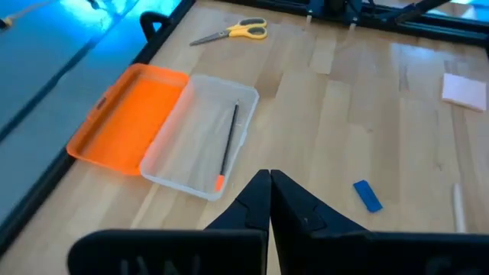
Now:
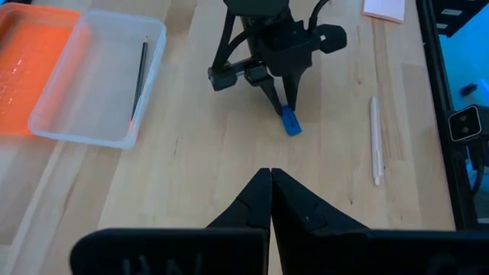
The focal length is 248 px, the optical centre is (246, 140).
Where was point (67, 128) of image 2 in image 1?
[164, 173]
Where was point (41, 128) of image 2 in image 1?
[147, 171]
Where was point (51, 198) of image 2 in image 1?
hidden
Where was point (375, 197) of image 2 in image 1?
out of view
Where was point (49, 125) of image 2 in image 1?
[152, 169]
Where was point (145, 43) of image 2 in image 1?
[237, 106]
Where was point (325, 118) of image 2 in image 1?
[404, 199]
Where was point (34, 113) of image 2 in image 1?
[145, 158]
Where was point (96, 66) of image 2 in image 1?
[194, 121]
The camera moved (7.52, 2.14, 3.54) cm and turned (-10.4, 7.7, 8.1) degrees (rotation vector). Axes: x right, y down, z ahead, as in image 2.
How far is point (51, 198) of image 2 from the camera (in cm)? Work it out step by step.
Same point in image 1: hidden, so can't triangulate
Depth by eye ~ 32.0 cm
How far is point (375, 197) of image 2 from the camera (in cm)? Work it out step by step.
Same point in image 1: out of view, so can't triangulate
Depth by eye ~ 34.0 cm
